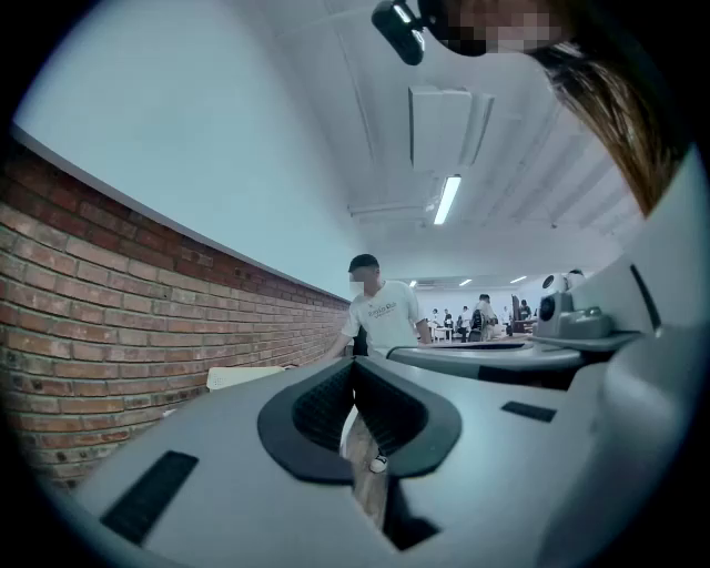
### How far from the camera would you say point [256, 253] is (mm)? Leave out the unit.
744

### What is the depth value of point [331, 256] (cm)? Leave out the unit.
170.5

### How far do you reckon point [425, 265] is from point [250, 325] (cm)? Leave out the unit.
354.0

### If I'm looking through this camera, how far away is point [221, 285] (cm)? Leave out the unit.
67.4

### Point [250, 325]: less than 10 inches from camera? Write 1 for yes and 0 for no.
0

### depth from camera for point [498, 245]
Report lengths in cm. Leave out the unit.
320.2

